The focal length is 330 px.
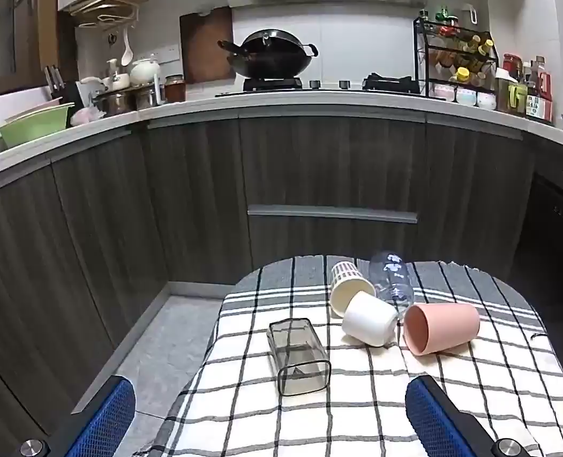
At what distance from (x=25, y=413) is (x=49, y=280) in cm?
35.2

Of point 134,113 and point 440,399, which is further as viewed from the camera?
point 134,113

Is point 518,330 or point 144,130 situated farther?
point 144,130

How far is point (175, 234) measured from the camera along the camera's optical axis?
1.235m

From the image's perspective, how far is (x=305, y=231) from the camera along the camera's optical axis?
1134 millimetres

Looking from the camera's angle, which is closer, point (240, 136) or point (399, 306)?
point (399, 306)

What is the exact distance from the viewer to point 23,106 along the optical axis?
1.016 metres

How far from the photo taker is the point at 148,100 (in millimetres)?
1413

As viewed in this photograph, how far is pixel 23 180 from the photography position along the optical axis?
597 mm

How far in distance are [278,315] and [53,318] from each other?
2.037ft

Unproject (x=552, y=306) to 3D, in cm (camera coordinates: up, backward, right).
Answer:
(-18.1, -69.9, 79.2)

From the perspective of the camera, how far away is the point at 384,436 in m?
0.299

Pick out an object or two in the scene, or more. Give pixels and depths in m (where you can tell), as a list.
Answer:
- clear glass cup (391,277)
- striped cream cup (350,284): 0.487 m
- pink cup (443,327): 0.389 m
- white cup (370,318): 0.421 m
- floor (166,344): 1.103 m
- smoky square cup (298,364): 0.350 m

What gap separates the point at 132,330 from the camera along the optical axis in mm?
1056

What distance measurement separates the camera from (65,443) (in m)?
0.057

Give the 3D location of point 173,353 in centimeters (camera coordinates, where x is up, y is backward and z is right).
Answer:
(-43.6, -106.0, -38.5)

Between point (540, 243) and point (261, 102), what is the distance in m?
0.966

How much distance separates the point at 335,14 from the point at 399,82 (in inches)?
21.22
